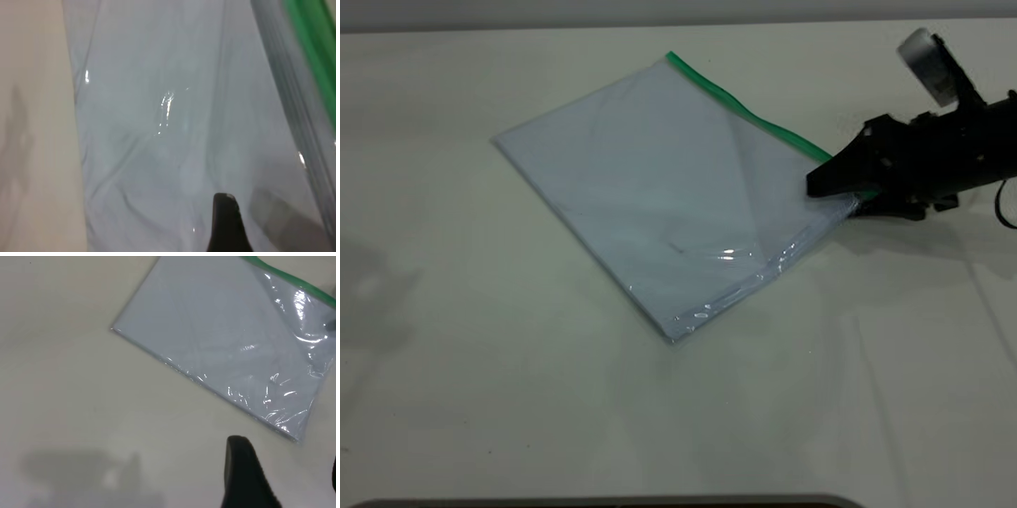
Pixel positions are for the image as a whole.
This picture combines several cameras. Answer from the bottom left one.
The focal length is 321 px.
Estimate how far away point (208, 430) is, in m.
0.46
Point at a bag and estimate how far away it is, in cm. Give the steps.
Pixel: (225, 335)
Endpoints: (151, 270), (323, 375)
Span in pixels = sqrt((323 - 151)^2 + (375 - 270)^2) = 202 px
Real span ≈ 31.4 cm
Distance = focal length * real span / span in pixels = 321 * 31.4 / 202 = 49.9 cm
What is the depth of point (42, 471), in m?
0.40
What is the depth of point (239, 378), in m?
0.48
